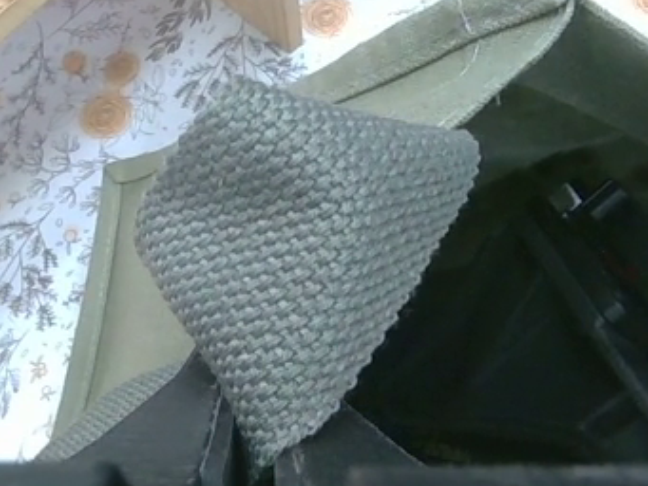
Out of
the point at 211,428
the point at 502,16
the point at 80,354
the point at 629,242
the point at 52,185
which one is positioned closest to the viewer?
the point at 211,428

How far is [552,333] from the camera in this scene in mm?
196

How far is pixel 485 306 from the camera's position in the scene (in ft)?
0.69

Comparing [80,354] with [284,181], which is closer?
[284,181]

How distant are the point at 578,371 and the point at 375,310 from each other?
11.0 cm

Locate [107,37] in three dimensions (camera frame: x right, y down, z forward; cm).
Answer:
(-16.8, -16.0, 56.5)

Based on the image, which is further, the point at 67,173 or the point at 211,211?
the point at 67,173

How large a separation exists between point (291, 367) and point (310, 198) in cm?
2.1

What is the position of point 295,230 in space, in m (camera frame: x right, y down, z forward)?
(-0.004, -0.002, 0.092)

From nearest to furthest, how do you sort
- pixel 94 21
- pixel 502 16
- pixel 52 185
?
pixel 502 16 → pixel 52 185 → pixel 94 21

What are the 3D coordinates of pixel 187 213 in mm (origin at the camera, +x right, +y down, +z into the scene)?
(-18, -4, 98)

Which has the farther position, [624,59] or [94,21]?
[94,21]

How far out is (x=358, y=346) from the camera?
3.72 inches

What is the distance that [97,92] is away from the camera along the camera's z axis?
0.55 m

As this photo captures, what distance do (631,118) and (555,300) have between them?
4.9cm

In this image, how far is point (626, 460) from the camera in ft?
0.56

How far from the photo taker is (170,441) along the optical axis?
0.275 feet

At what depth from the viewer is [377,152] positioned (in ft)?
0.31

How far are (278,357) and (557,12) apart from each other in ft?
0.30

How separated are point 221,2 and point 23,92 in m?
0.17

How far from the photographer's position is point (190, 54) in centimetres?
55.7

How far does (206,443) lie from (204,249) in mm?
25

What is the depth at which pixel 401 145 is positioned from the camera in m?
0.10
